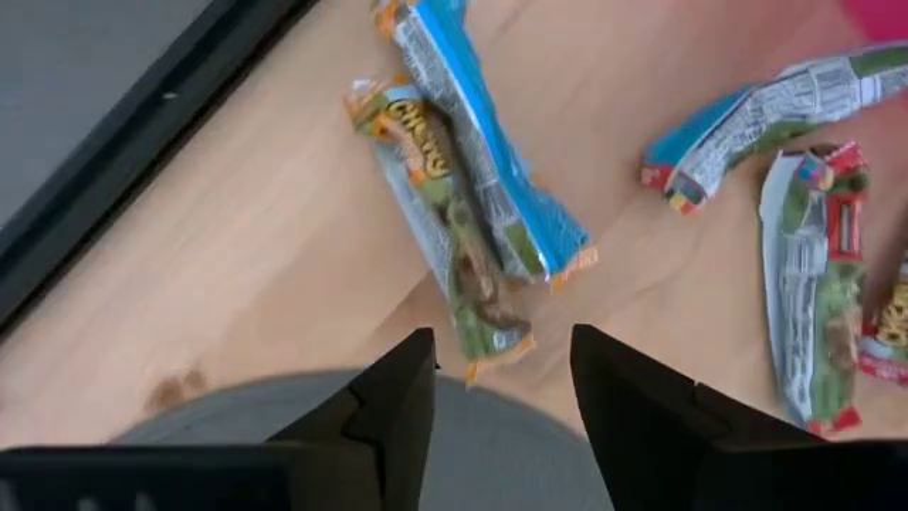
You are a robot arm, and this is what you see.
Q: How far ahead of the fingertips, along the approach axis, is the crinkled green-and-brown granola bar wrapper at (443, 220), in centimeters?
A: 9.1 cm
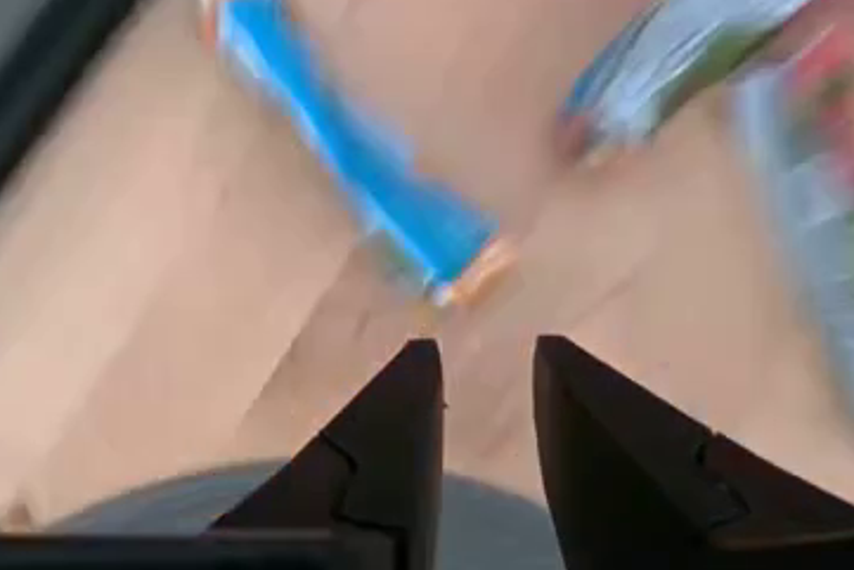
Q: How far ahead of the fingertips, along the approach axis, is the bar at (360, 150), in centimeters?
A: 17.9 cm
